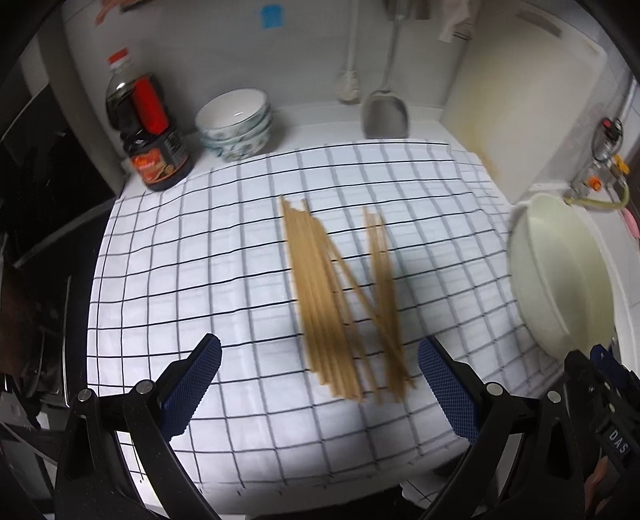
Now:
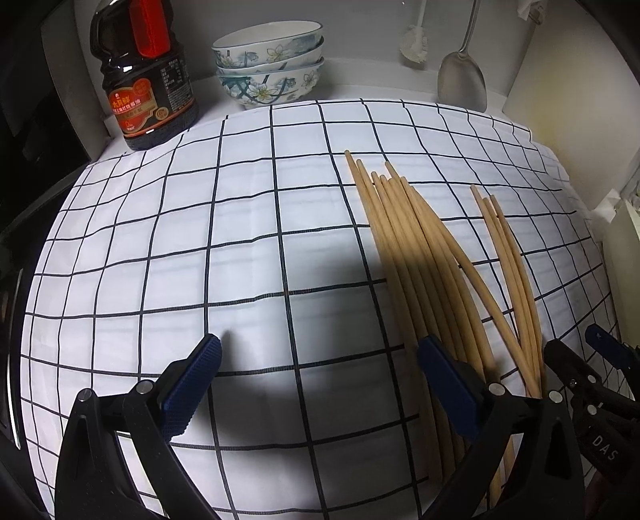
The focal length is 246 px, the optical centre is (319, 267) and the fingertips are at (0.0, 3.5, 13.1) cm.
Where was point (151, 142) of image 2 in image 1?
[163, 187]
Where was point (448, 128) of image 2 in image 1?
[361, 161]
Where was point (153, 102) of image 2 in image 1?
[163, 163]
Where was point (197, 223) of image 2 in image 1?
[201, 244]
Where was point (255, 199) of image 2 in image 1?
[231, 229]
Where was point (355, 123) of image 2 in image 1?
[290, 171]
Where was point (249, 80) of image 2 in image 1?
[222, 149]
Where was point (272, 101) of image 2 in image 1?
[239, 158]
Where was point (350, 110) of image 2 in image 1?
[288, 161]
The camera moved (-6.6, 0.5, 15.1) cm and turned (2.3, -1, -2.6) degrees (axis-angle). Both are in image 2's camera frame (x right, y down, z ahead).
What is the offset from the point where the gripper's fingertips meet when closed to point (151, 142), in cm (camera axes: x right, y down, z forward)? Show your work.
Match in image 1: (163, 187)
Lens distortion: too large to triangulate
Depth ~ 19.7 cm
Right of the camera ~ -18.6 cm
Down from the camera ~ -13.7 cm
From the fingertips = (right, down, depth) - fingertips = (-18.6, -13.7, 19.7) - (0.0, 3.5, 13.1) = (-18.6, -17.2, 6.6) cm
Is that point where the fingertips would close? no
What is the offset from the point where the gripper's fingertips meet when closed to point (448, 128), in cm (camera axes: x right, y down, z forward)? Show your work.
Match in image 1: (361, 161)
Lens distortion: too large to triangulate
Depth ~ 21.6 cm
Right of the camera ~ 14.5 cm
Down from the camera ~ -15.6 cm
From the fingertips = (right, down, depth) - fingertips = (14.5, -15.6, 21.6) - (0.0, 3.5, 13.1) = (14.5, -19.1, 8.5) cm
Is that point where the fingertips would close? no
